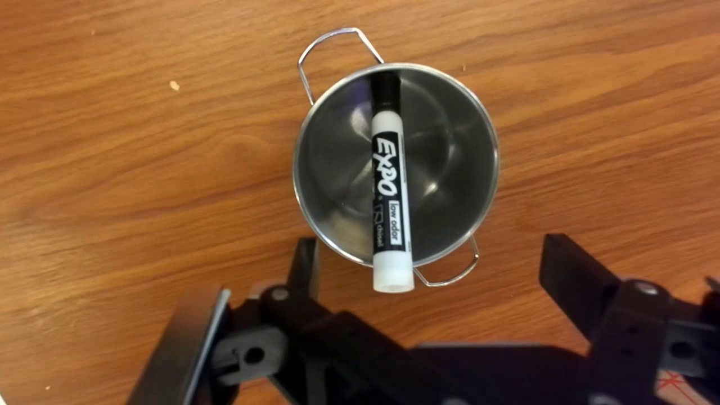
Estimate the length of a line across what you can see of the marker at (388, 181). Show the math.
Actual size ≈ 1.6 cm
Endpoints: (373, 182), (406, 181)
Size in the image = √((406 − 373)² + (182 − 181)²) = 33 px
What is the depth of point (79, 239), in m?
0.257
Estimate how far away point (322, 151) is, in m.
0.250
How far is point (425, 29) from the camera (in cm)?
23.5
